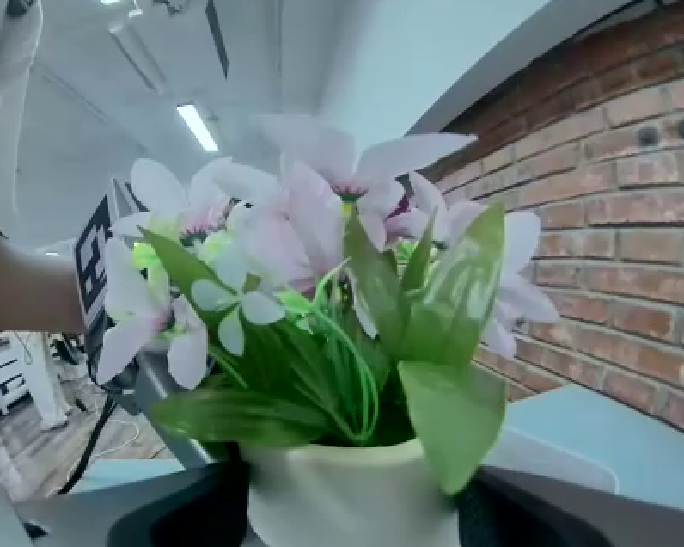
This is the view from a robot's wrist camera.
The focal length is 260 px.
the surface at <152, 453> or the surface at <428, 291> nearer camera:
surface at <428, 291>
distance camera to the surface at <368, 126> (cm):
120.8
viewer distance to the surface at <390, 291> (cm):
7.5
